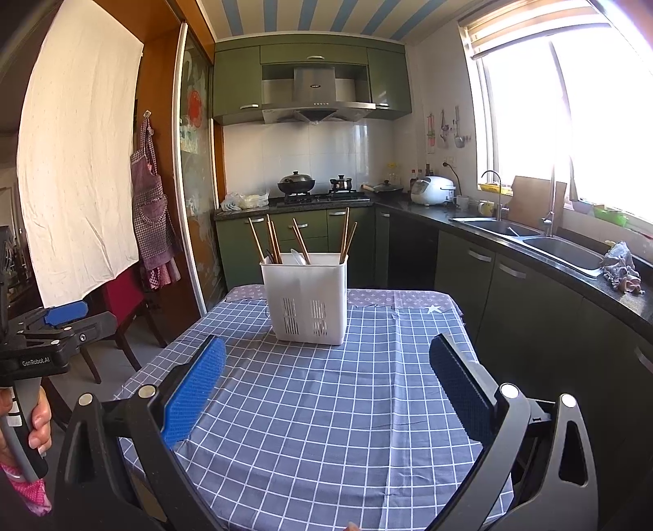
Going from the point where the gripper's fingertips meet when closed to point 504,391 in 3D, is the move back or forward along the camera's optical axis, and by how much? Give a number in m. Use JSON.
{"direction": "back", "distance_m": 0.069}

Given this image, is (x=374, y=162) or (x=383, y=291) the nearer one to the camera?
(x=383, y=291)

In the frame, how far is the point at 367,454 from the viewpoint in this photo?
0.237 meters

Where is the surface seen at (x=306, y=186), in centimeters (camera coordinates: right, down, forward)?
(-15.0, -69.3, 200.9)

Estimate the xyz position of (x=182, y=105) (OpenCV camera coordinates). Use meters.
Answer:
(-0.879, -1.014, 1.118)

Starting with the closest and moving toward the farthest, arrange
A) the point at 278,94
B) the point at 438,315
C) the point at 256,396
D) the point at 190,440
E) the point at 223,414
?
the point at 190,440
the point at 223,414
the point at 256,396
the point at 438,315
the point at 278,94

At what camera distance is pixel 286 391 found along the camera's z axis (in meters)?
0.345

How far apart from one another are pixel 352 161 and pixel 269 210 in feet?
3.465

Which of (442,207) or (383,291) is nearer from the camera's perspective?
(383,291)

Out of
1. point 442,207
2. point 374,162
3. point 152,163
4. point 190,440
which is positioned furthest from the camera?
point 374,162

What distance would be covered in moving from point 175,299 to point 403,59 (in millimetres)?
2786

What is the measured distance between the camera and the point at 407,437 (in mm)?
252

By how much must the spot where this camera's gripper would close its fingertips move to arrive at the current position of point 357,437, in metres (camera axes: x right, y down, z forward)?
(0.040, 0.174, 0.134)

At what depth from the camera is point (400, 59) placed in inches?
66.07

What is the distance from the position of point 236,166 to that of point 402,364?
91.36 inches

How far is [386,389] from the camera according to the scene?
13.23 inches

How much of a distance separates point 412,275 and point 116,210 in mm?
1735

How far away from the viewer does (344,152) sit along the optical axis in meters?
2.290

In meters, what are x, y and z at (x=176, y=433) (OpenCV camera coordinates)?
(-0.051, 0.056, 0.061)

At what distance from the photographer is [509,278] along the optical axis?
71.3 centimetres

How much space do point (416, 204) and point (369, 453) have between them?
5.745 feet

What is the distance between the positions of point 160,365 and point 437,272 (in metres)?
1.239

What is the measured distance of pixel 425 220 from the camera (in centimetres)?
125.8

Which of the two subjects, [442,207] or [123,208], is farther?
[442,207]

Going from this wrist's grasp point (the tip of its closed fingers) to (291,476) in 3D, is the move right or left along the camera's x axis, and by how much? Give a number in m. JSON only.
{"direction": "left", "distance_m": 0.039}

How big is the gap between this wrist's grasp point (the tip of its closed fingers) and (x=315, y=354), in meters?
0.320

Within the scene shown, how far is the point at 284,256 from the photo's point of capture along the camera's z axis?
1.524 feet
